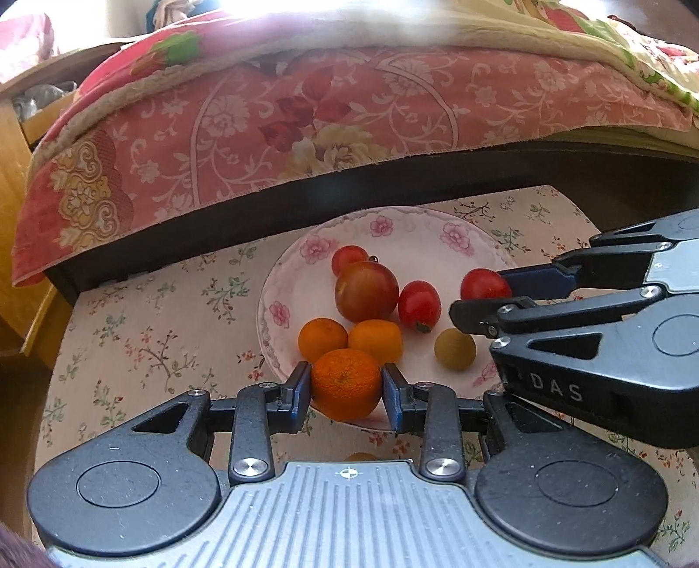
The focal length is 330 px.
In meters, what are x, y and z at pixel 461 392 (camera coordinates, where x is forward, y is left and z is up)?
(0.177, -0.065, -0.056)

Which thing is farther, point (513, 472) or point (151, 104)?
point (151, 104)

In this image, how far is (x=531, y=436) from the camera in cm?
6.5

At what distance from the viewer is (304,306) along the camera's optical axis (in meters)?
0.237

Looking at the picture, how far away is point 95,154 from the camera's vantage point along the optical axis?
224 mm

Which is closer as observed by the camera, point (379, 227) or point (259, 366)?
point (259, 366)

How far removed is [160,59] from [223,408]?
283mm

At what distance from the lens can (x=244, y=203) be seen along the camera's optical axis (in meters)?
0.284

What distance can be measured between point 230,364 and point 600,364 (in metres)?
0.224

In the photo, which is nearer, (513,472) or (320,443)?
(513,472)

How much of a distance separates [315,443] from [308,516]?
5.85 inches

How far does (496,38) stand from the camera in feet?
0.725

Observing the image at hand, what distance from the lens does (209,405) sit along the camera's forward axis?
0.093m

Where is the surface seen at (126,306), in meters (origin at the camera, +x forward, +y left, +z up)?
(0.274, 0.222, -0.011)

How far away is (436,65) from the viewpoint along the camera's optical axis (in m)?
0.234

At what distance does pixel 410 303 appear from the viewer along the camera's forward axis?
205mm

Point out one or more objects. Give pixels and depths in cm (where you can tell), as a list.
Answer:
- small red tomato (348, 258)
- little round brown fruit (455, 350): 18.7 cm
- white plate (420, 232): 26.2 cm
- pink flowered blanket (306, 127): 25.5 cm
- big dark red tomato (366, 291): 20.5 cm
- orange (346, 383): 13.6 cm

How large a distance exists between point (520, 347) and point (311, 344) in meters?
0.129
